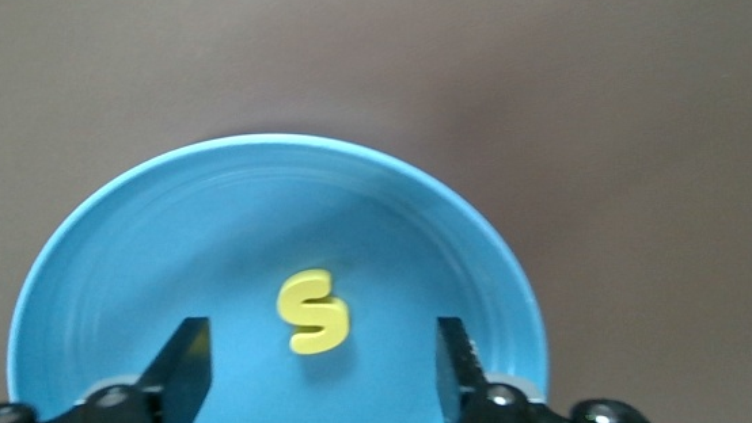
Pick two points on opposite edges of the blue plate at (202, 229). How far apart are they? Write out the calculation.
Actual size ≈ 18.0 cm
Edges: (19, 296), (534, 296)
Size in pixels = 534 - 19 = 515 px
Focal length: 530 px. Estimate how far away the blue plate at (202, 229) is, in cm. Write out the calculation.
Distance = focal length · actual size / size in pixels = 530 · 18.0 / 515 = 18.5 cm
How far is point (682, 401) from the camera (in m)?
0.227
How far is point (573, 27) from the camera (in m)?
0.191
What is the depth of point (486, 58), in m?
0.192
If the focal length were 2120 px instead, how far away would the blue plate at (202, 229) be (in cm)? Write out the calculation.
Distance = focal length · actual size / size in pixels = 2120 · 18.0 / 515 = 74.1 cm
